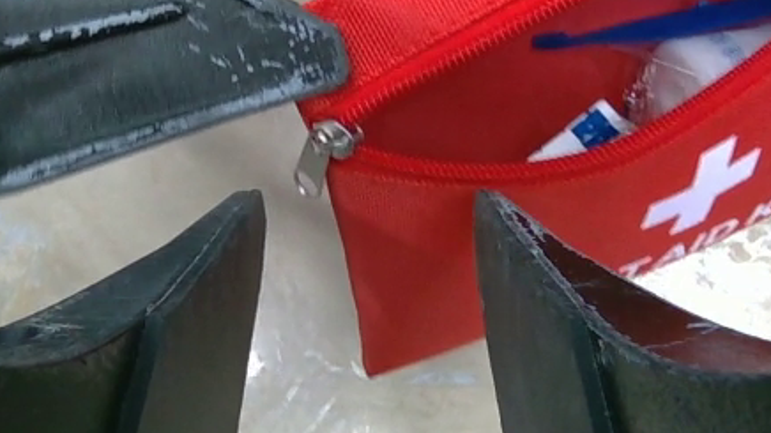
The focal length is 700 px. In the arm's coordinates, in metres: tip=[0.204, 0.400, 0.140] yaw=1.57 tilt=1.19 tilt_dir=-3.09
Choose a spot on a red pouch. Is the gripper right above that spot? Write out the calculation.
Red pouch: pixel (439, 115)
Where the gripper would land: (375, 219)
Gap right in the picture ≈ 0.015 m
Gap up in the picture ≈ 0.029 m
Picture right, in the arm's axes = (cos(yaw), sin(yaw)) = (cos(1.57), sin(1.57)) = (0.001, 1.000)
Picture up, in the arm's axes = (-sin(yaw), cos(yaw)) = (-1.000, 0.001)
Move = gap right * picture right + gap up * picture up = 0.015 * (0.001, 1.000) + 0.029 * (-1.000, 0.001) = (-0.029, 0.015) m
Target = tip + move = (0.204, 0.400) + (-0.029, 0.015) = (0.175, 0.415) m
Distance to move = sqrt((-0.029)^2 + 0.015^2) = 0.033 m
Lined up (within 0.02 m)? 0.033 >= 0.02, so no
